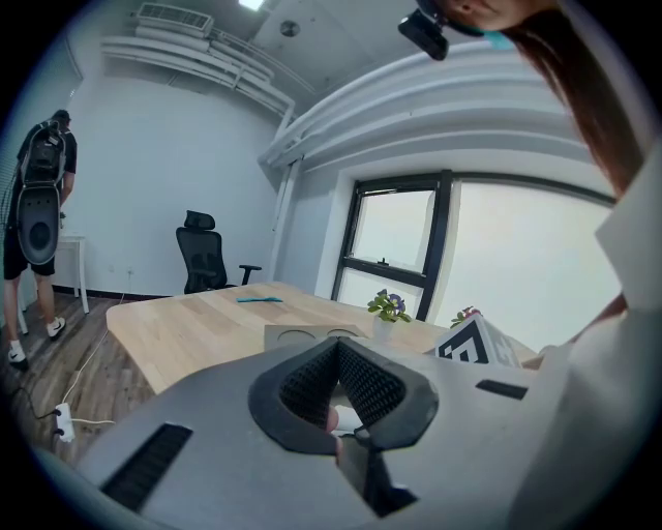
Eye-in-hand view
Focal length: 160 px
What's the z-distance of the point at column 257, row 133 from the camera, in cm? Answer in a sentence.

In this image, the depth of the point at column 257, row 133 is roughly 161.8 centimetres.

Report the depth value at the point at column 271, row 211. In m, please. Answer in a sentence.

The point at column 271, row 211 has a depth from the camera of 2.068 metres.

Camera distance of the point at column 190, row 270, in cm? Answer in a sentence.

The z-distance from the camera to the point at column 190, row 270 is 88.6 centimetres.

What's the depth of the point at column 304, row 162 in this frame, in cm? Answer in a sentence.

Relative to the camera, the point at column 304, row 162 sits at a depth of 172.5 centimetres.

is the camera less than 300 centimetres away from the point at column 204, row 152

yep

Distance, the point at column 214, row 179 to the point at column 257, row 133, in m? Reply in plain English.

Straight-line distance, the point at column 214, row 179 to the point at column 257, row 133: 0.872 metres.

